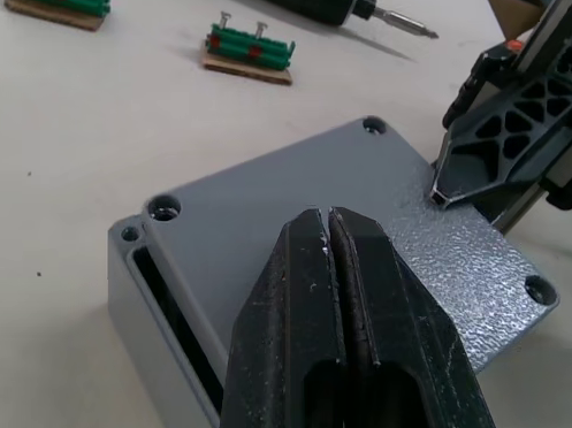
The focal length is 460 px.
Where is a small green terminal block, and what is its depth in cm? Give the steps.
Location: (234, 44)
Edges: (210, 31), (291, 54)
Size in pixels = √((291 - 210)² + (54 - 31)²) = 84 px
Real size ≈ 4.6 cm
Depth = focal length × real size / size in pixels = 460 × 4.6 / 84 = 25.2 cm
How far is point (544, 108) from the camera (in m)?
0.146
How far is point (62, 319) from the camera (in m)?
0.134
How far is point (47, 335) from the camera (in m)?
0.129
